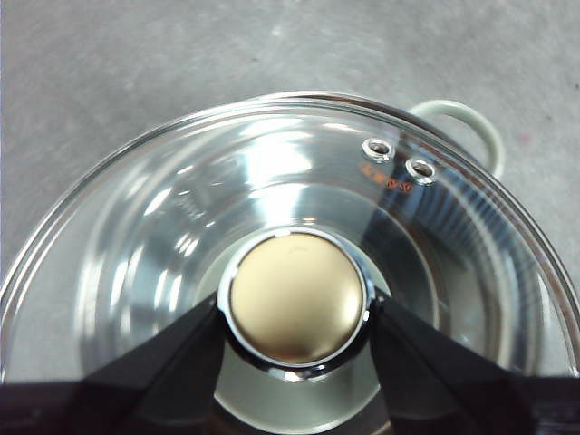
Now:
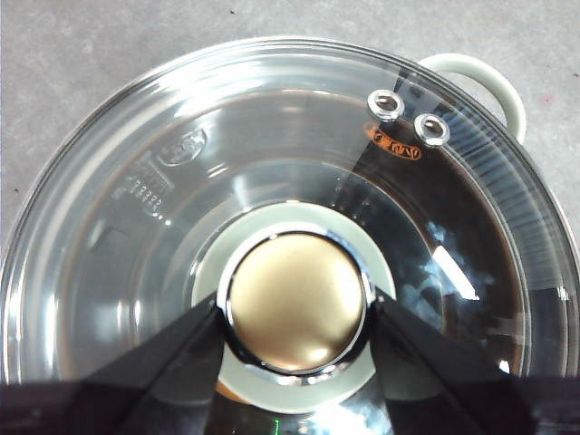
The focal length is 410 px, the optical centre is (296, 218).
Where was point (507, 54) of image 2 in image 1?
[489, 100]
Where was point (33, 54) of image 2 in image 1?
[80, 90]
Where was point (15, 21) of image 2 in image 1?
[64, 60]
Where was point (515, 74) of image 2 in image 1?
[497, 116]
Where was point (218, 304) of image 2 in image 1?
moved
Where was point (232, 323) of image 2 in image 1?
moved
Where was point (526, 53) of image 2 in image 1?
[506, 99]
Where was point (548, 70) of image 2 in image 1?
[525, 113]
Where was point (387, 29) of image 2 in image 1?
[387, 77]
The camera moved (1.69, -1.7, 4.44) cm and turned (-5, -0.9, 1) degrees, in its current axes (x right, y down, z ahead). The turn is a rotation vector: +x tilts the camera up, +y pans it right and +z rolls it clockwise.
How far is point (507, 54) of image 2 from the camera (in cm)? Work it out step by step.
Match in image 1: (489, 100)
Lens distortion: small
Corrected for the turn = (489, 100) rotated by (5, 0.9, -1) degrees = (500, 55)
Shift in x = 500 - 507 = -7 px, too small to triangulate
Estimated depth: about 35.5 cm
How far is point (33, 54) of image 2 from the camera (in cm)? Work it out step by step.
Match in image 1: (80, 90)
Lens distortion: small
Corrected for the turn = (80, 90) rotated by (5, 0.9, -1) degrees = (79, 55)
Shift in x = 79 - 33 = 46 px
Pixels from centre = 79 - 296 = -217 px
Depth = (focal length * move right - pixels from centre * move ahead) / shift = (410 * 1.69 - (-217) * 4.44) / 46 = (692.9 - (-963.48)) / 46 = 1656.38 / 46 = 36.0 cm
